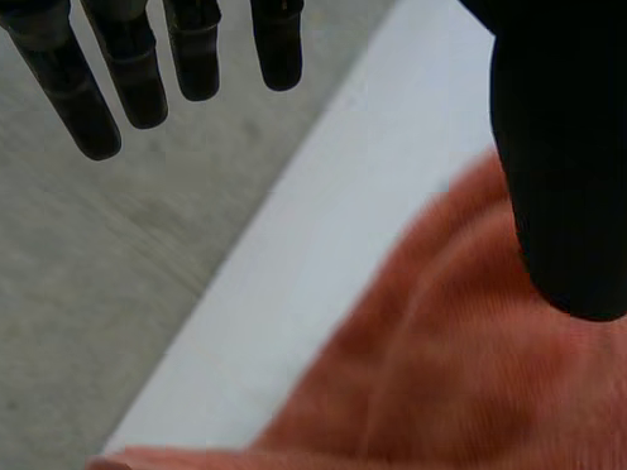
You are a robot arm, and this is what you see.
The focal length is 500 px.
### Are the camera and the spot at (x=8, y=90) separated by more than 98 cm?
No.

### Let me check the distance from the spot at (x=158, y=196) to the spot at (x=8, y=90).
Roughly 18.3 cm.

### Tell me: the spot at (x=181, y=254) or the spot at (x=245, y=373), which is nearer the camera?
The spot at (x=245, y=373).

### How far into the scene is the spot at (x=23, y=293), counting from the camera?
Roughly 46.9 cm.

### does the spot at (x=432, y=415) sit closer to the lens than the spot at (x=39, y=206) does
Yes.

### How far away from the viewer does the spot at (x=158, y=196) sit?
Roughly 57.0 cm.

